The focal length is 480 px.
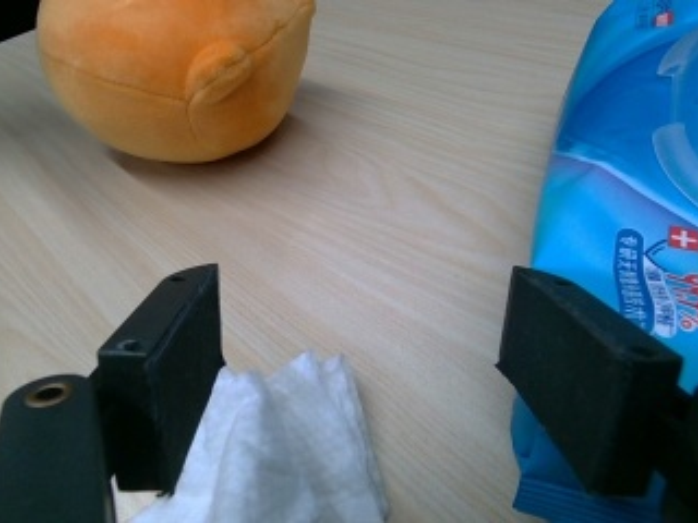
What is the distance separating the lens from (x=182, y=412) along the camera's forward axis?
7.7 cm

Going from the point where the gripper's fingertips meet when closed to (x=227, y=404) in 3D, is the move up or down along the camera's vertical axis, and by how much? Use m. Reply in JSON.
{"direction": "down", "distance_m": 0.034}

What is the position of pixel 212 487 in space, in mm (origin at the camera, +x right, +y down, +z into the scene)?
(-38, 63, 129)

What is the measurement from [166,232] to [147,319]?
170 mm

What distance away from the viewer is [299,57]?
0.810 feet

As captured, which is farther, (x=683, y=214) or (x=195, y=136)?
(x=195, y=136)

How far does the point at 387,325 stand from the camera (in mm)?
180

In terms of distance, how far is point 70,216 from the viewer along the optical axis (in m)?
0.250

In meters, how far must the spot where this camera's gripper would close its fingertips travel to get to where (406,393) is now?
0.063

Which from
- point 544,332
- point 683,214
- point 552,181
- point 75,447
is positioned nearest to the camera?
point 75,447

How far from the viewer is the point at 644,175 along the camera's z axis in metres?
0.131

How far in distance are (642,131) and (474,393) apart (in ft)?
0.304

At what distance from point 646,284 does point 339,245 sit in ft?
0.415

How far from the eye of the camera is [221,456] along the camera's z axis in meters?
0.121

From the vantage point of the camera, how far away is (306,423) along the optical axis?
0.468ft

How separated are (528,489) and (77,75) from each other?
0.797 ft

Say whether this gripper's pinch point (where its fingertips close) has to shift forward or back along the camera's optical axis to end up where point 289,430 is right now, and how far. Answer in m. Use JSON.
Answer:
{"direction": "forward", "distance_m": 0.030}

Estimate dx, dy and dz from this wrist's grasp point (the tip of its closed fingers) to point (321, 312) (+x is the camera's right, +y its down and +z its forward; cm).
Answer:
(-1.2, 1.4, 7.4)

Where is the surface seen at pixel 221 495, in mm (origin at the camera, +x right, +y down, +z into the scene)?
(-31, 57, 112)

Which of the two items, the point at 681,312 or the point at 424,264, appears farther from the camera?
the point at 424,264

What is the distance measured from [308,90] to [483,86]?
11.4 centimetres

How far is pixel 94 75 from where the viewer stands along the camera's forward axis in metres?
0.212

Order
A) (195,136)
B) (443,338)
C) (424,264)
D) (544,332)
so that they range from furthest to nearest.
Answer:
(195,136) > (424,264) > (443,338) > (544,332)

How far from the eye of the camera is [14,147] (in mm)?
317

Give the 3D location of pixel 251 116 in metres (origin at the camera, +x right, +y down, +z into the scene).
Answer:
(-0.049, -0.073, 0.236)

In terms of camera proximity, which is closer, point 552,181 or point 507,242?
point 552,181

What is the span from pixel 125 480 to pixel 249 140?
207mm
